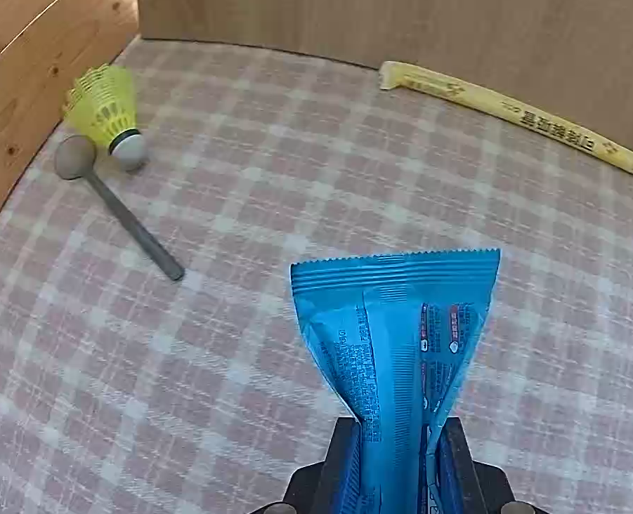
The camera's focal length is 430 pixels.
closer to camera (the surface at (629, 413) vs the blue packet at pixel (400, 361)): the blue packet at pixel (400, 361)
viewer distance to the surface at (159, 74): 32 centimeters
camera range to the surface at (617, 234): 24 centimeters
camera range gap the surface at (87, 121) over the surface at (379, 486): 15 centimeters
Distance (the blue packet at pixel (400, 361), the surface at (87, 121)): 25 centimeters
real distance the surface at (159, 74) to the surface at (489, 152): 27 centimeters
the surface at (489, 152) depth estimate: 27 centimeters
